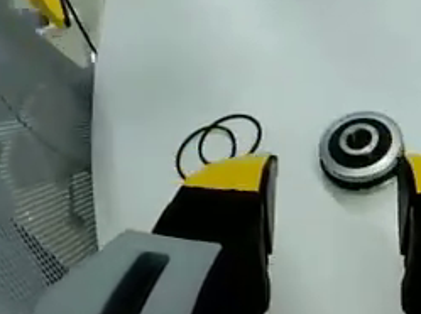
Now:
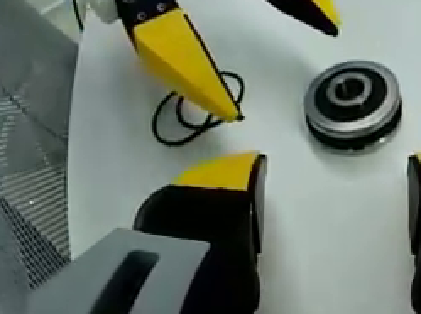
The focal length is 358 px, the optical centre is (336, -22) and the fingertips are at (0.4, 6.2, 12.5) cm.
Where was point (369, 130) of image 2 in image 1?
[376, 175]
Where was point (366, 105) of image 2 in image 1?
[373, 154]
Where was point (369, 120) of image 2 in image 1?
[376, 167]
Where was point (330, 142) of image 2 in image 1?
[342, 184]
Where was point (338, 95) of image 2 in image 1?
[349, 144]
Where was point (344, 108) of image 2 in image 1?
[354, 156]
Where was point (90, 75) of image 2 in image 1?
[110, 107]
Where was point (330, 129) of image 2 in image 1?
[342, 174]
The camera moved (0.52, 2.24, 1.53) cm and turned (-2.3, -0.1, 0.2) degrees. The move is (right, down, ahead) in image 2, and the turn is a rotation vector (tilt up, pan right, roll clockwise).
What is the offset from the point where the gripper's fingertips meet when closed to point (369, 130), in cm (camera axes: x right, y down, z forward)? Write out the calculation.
Match in image 1: (376, 175)
Lens distortion: too large to triangulate
Depth ≈ 13.0 cm
Right of the camera ≈ 1.3 cm
Down from the camera ≈ 5.9 cm
From the fingertips = (right, down, depth) - fingertips = (1.3, 5.9, 13.0) - (0.4, 6.2, 12.5) = (0.9, -0.3, 0.5) cm
Would the fingertips close on that exact spot? yes
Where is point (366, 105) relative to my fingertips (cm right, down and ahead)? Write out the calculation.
Match in image 1: (373, 154)
Lens distortion: too large to triangulate
Depth ≈ 13.7 cm
Right of the camera ≈ 1.2 cm
Down from the camera ≈ 5.1 cm
From the fingertips = (right, down, depth) - fingertips = (1.2, 5.1, 13.7) - (0.4, 6.2, 12.5) = (0.8, -1.1, 1.2) cm
Would the fingertips close on that exact spot? maybe
